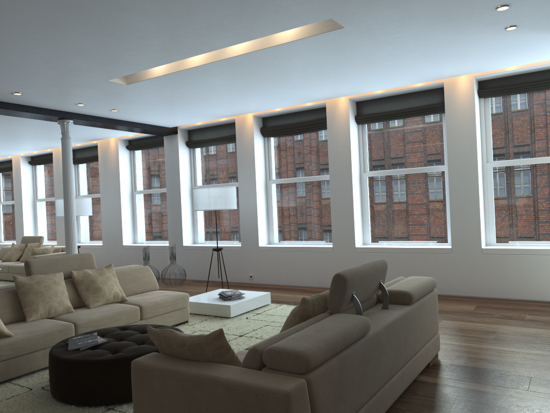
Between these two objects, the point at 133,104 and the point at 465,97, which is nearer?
the point at 465,97

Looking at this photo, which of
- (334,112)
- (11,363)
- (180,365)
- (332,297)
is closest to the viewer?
(180,365)

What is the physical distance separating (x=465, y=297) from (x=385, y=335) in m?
4.05

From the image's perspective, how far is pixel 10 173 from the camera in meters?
13.5

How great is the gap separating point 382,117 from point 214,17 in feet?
13.2

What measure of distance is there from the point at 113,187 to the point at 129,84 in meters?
4.98

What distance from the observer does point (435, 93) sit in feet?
23.0

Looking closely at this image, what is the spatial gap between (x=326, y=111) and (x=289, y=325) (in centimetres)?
529

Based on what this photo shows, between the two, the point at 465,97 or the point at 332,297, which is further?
the point at 465,97

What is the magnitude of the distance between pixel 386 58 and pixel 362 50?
0.45 metres

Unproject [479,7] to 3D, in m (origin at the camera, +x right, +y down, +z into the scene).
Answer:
(1.75, -1.70, 4.08)

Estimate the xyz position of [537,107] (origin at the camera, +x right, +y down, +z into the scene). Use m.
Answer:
(3.53, -1.32, 6.39)

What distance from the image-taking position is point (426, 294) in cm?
394

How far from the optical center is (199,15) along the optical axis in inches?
156

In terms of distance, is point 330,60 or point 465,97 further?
point 465,97

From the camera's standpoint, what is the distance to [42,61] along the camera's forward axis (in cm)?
497

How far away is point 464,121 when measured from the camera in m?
6.54

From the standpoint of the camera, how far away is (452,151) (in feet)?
21.8

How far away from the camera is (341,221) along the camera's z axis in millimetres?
7582

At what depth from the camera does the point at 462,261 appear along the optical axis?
661cm

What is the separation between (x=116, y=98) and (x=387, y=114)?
402 cm

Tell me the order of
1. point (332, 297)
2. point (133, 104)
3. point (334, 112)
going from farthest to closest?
1. point (334, 112)
2. point (133, 104)
3. point (332, 297)

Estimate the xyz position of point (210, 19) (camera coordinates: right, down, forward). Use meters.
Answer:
(-0.55, -1.59, 4.06)
